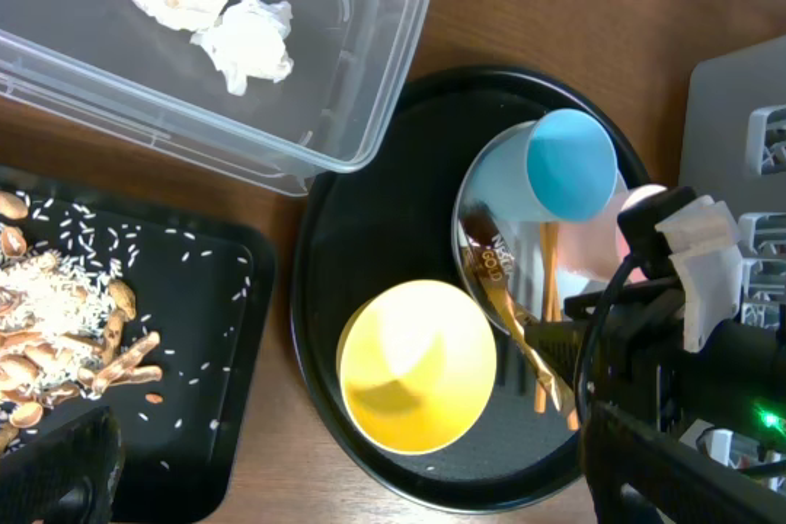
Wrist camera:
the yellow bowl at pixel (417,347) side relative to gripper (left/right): right
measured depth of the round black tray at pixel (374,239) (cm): 36
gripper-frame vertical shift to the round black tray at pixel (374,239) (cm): 7 down
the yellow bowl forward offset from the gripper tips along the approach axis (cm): 23
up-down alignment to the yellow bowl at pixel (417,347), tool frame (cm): 15 down
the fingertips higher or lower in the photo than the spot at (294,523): higher
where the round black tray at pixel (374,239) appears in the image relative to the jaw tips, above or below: above
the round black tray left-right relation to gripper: right
